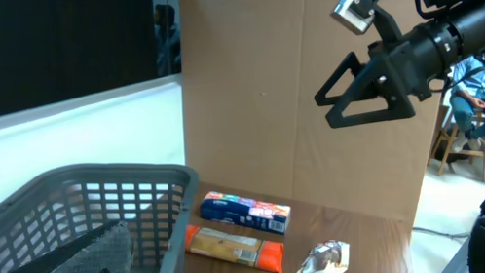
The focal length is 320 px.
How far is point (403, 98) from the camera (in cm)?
31.7
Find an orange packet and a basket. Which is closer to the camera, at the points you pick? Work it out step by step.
Orange packet: pixel (253, 253), depth ≈ 79.6 cm
Basket: pixel (80, 196), depth ≈ 65.5 cm
Comparison: 65.5 < 79.6
Closer: basket
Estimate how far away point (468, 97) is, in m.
3.116
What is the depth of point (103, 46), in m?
0.839
